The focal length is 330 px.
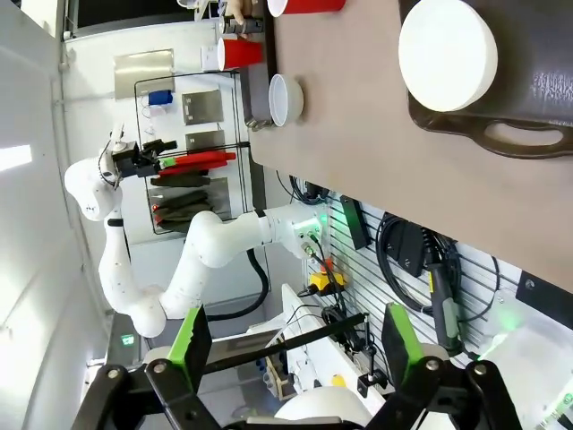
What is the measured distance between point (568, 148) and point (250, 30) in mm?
804

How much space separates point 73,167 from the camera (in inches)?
29.78

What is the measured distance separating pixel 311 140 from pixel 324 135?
63 mm

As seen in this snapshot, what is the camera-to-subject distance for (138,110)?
377.3 centimetres

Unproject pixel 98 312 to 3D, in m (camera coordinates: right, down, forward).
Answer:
(-2.659, 1.242, 3.834)

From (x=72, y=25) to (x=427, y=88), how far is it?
4.829 metres

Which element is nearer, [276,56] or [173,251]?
[276,56]

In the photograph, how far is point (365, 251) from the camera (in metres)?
0.816

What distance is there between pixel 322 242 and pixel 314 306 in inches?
9.57

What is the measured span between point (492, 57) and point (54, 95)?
4389 millimetres

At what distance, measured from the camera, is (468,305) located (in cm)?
51.1

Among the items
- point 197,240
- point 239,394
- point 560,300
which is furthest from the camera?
point 239,394

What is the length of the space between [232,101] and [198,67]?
675 mm

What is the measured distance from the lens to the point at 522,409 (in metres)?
0.275

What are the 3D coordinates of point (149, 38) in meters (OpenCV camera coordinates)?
(-1.872, -2.427, 3.547)

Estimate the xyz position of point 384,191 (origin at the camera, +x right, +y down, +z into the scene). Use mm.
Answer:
(138, -46, 468)

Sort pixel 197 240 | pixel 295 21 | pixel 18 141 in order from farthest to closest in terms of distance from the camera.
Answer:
pixel 18 141 > pixel 197 240 > pixel 295 21

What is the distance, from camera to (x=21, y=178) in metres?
2.260

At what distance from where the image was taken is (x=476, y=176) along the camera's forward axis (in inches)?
12.02

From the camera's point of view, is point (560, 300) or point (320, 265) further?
point (320, 265)

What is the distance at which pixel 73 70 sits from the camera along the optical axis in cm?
327.5

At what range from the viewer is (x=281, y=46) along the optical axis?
700 millimetres

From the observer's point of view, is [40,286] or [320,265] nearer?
[320,265]
